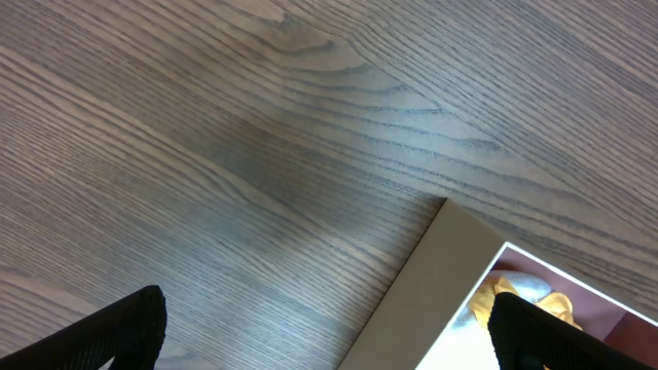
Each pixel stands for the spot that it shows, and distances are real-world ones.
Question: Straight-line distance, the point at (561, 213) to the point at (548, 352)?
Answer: Approx. 23.8 cm

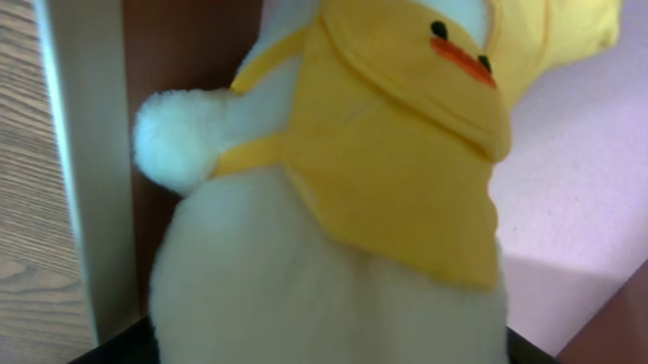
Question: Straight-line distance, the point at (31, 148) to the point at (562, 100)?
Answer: Approx. 23.2 cm

